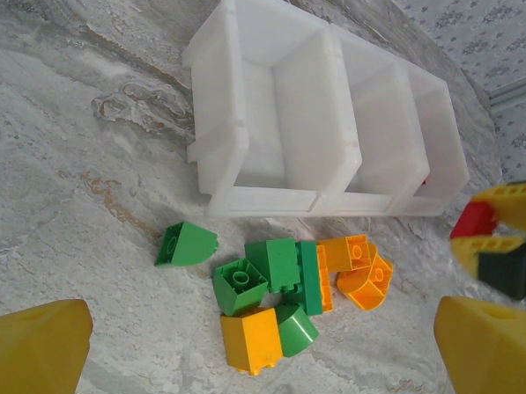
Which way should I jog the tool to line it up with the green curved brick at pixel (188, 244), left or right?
left
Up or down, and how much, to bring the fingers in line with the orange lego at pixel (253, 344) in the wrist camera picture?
14.1 cm down
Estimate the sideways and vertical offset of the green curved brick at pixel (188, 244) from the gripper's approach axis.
5.0 cm left / 6.8 cm down
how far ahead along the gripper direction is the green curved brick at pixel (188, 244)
13.1 cm
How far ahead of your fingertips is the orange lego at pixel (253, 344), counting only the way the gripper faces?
11.0 cm
